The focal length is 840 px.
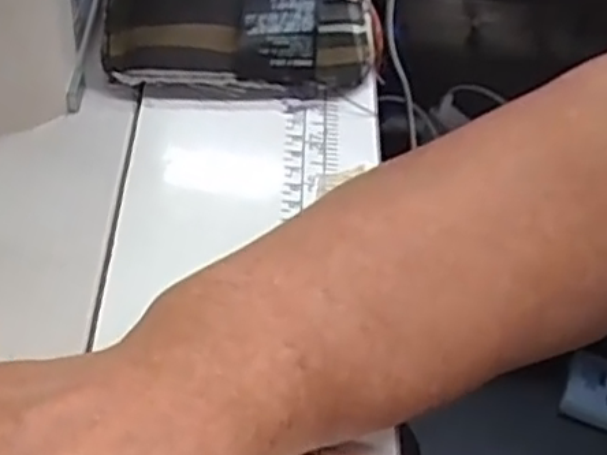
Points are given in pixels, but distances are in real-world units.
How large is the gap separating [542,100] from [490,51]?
1.068 m

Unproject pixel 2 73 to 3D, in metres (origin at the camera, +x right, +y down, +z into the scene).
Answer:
(-0.125, -0.065, 0.341)

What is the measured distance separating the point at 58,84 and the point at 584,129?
212mm

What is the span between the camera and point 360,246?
0.876ft

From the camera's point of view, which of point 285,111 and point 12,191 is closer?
point 12,191

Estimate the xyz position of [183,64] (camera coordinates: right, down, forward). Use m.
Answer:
(-0.054, -0.074, 0.381)

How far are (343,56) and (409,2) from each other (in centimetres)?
91.2

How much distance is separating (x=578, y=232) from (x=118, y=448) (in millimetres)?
170

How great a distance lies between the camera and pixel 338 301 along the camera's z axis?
251 mm

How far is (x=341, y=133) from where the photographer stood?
1.235 feet

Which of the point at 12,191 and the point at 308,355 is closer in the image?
the point at 308,355

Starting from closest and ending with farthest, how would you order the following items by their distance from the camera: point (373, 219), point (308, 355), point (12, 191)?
point (308, 355)
point (373, 219)
point (12, 191)

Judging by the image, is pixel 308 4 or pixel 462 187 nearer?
pixel 462 187

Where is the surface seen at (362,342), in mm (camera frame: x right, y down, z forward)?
(17, 34, 249)

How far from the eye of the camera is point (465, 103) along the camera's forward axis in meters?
1.040

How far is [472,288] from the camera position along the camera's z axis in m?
0.275

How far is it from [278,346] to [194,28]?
20.1cm

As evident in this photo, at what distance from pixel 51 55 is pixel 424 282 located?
7.48 inches

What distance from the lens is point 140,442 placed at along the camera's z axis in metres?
0.212

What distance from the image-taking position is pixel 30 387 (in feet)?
0.727

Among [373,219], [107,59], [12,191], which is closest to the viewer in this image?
[373,219]

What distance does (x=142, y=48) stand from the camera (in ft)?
1.259

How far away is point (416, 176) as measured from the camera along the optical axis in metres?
0.293
